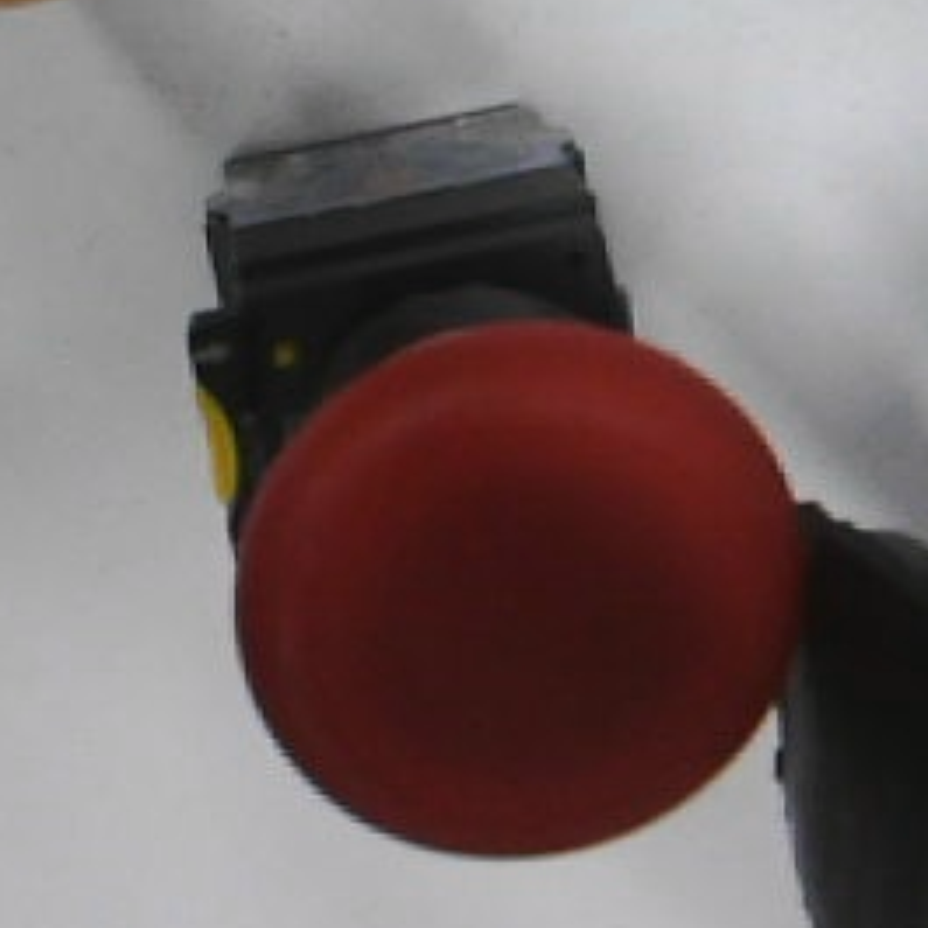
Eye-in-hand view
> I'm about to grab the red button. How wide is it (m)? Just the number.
0.039
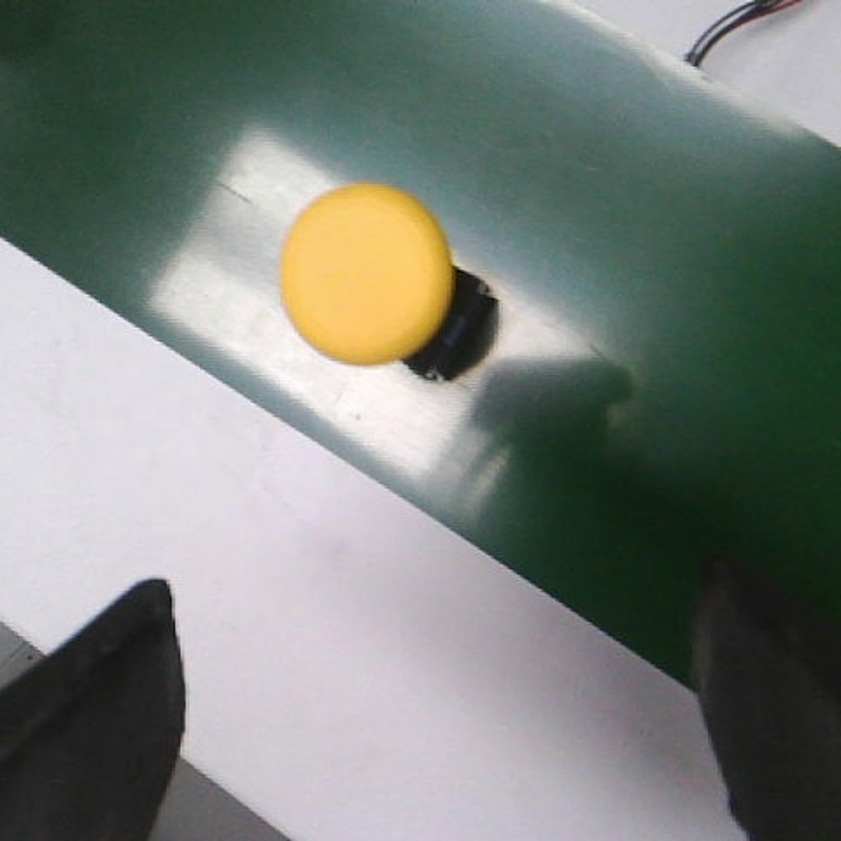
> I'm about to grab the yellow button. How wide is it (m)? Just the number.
0.028
